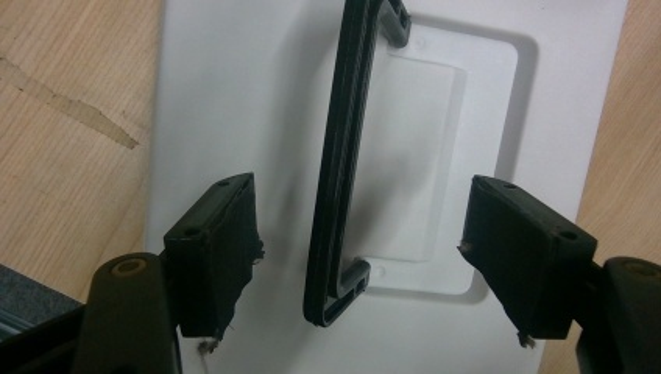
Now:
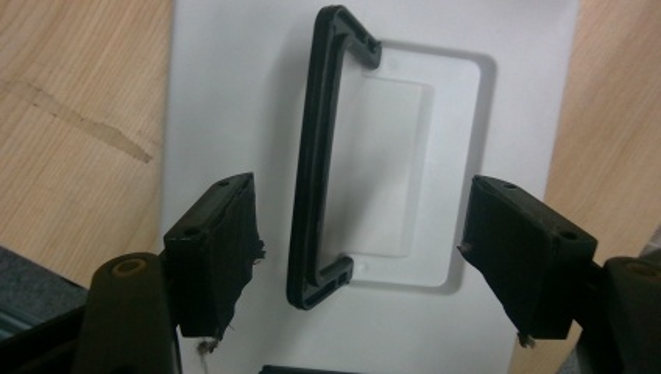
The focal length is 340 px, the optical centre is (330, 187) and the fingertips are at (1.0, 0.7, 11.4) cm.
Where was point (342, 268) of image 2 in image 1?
[359, 275]
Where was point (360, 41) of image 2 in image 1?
[394, 11]
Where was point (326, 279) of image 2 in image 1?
[346, 289]
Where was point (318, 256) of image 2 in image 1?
[340, 264]
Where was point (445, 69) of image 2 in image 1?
[479, 51]
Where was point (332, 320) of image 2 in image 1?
[345, 331]
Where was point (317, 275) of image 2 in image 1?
[338, 285]
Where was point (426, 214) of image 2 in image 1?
[452, 214]
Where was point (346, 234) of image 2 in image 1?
[364, 236]
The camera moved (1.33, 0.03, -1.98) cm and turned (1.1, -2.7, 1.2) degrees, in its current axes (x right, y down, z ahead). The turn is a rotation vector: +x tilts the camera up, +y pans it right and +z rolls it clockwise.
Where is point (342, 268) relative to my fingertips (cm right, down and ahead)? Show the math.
In image 1: (359, 275)
Lens distortion: small
Corrected for the turn = (359, 275) rotated by (-1.1, 2.7, -1.2) degrees = (377, 282)
Parallax in x = 377 − 342 = 35 px
Pixels from centre = 377 − 330 = 47 px
Depth = (focal length × move right − pixels from centre × move ahead) ÷ parallax = (340 × 1.33 − 47 × (-1.98)) ÷ 35 = (452.2 − (-93.06)) ÷ 35 = 545.26 ÷ 35 = 15.6 cm
Right of the camera = (x − centre x) × depth ÷ focal length = (342 − 330) × 15.6 ÷ 340 = 0.6 cm
Down from the camera = (y − centre y) × depth ÷ focal length = (268 − 187) × 15.6 ÷ 340 = 3.7 cm
Offset = (right, down, depth) − fingertips = (0.6, 3.7, 15.6) − (1.0, 0.7, 11.4) = (-0.4, 3.0, 4.2) cm
Between the fingers? no
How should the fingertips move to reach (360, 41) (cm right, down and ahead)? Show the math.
In image 1: (394, 11)
Lens distortion: small
Corrected for the turn = (394, 11) rotated by (-1.1, 2.7, -1.2) degrees = (406, 16)
Parallax in x = 406 − 360 = 46 px
Pixels from centre = 406 − 330 = 76 px
Depth = (focal length × move right − pixels from centre × move ahead) ÷ parallax = (340 × 1.33 − 76 × (-1.98)) ÷ 46 = (452.2 − (-150.48)) ÷ 46 = 602.68 ÷ 46 = 13.1 cm
Right of the camera = (x − centre x) × depth ÷ focal length = (360 − 330) × 13.1 ÷ 340 = 1.2 cm
Down from the camera = (y − centre y) × depth ÷ focal length = (41 − 187) × 13.1 ÷ 340 = -5.6 cm
Offset = (right, down, depth) − fingertips = (1.2, -5.6, 13.1) − (1.0, 0.7, 11.4) = (0.2, -6.3, 1.7) cm
Between the fingers? no
